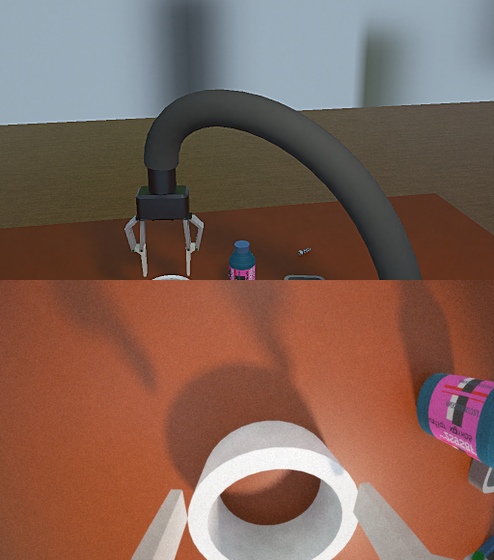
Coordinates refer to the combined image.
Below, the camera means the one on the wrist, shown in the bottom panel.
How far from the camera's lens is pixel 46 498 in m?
0.177

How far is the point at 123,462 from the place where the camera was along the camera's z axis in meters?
0.163

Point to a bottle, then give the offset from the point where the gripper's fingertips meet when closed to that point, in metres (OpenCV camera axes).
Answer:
(459, 413), offset (0.120, -0.041, 0.006)

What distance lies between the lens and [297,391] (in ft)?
0.485

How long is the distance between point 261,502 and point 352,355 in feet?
0.406

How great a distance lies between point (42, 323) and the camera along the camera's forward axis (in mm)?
133

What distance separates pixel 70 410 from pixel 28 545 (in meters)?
0.276

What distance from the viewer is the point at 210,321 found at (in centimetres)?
13.7

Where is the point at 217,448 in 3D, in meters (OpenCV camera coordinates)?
(-0.018, 0.018, 0.143)

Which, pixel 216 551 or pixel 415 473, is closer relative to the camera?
pixel 216 551

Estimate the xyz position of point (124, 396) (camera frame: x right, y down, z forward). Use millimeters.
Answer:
(-86, -16, 150)

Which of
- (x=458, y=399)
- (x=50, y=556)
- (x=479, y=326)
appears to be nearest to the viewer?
(x=458, y=399)

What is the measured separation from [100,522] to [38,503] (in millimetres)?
98

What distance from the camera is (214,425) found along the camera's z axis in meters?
0.154

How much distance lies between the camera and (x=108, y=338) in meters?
0.139

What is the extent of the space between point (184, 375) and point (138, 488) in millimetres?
98

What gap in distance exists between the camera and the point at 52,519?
0.606 feet
